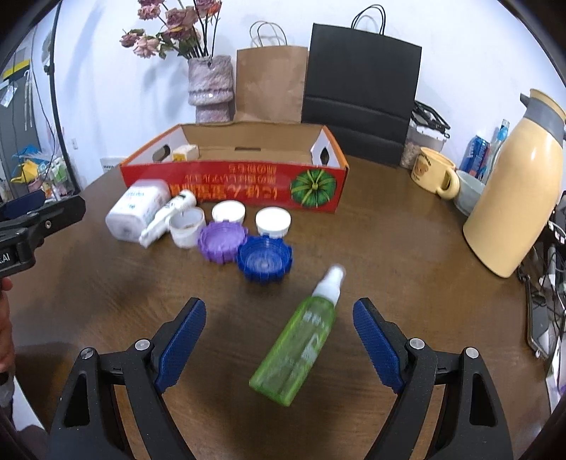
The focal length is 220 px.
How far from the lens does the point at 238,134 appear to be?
16.82 inches

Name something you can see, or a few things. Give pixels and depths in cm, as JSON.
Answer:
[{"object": "red box", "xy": [234, 184], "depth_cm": 26.8}, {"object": "green spray bottle", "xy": [295, 349], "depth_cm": 13.3}]

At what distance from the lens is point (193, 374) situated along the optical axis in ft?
0.449

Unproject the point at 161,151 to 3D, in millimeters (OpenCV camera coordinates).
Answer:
(-226, -169, 345)

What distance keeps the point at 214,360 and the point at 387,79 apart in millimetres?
559

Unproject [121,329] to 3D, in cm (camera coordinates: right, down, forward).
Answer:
(-14.9, 8.5, 15.2)

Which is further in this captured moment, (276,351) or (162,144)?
(162,144)

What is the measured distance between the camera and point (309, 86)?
40.3 cm

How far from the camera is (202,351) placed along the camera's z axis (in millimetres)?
152

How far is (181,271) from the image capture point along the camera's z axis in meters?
0.208

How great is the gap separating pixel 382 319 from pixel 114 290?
0.245 m

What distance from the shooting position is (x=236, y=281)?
20.5cm

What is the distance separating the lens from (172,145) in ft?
1.238

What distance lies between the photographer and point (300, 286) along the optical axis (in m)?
0.205

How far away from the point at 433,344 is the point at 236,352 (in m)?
0.187

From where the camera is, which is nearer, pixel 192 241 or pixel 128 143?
pixel 192 241

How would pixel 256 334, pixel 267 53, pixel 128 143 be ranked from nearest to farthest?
pixel 256 334 < pixel 267 53 < pixel 128 143

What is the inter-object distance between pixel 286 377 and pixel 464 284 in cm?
26.1
